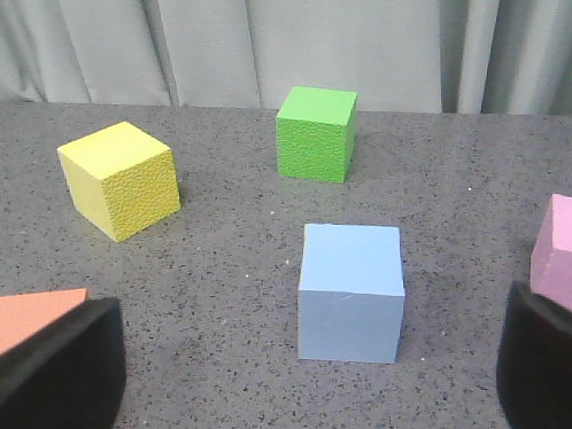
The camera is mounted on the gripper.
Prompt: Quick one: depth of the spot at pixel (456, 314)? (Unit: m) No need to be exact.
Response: approximately 0.38 m

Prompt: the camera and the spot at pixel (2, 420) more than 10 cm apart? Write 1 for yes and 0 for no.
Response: 0

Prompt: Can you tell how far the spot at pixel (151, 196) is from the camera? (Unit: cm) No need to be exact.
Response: approximately 44 cm

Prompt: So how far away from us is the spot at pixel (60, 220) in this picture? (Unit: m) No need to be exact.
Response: approximately 0.46 m

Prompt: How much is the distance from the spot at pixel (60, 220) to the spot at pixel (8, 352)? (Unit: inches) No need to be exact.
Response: approximately 16 in

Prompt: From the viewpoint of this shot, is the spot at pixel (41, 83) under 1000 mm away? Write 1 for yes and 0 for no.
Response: 1

